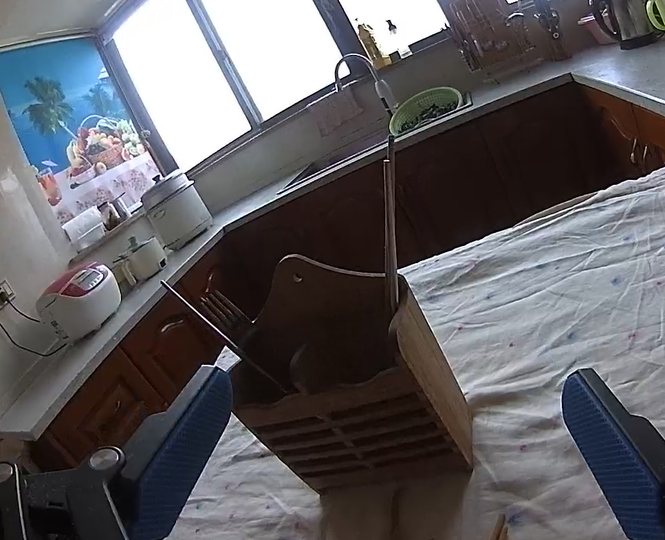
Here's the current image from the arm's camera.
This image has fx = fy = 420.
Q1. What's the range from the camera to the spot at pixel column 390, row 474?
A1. 30 cm.

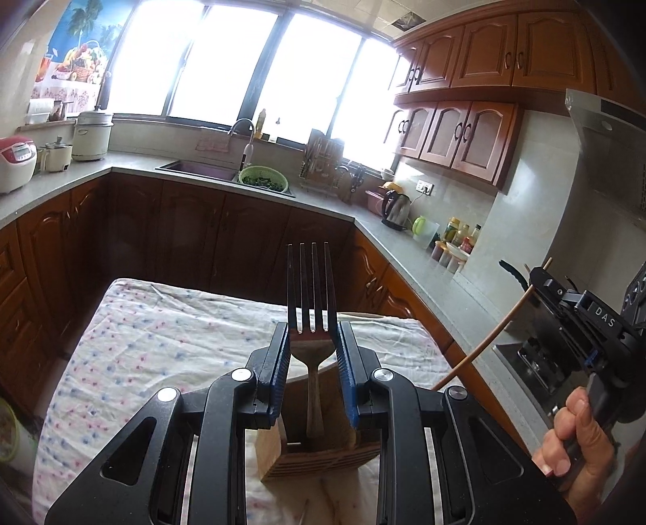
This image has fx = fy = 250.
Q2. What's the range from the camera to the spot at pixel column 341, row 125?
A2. 178 cm.

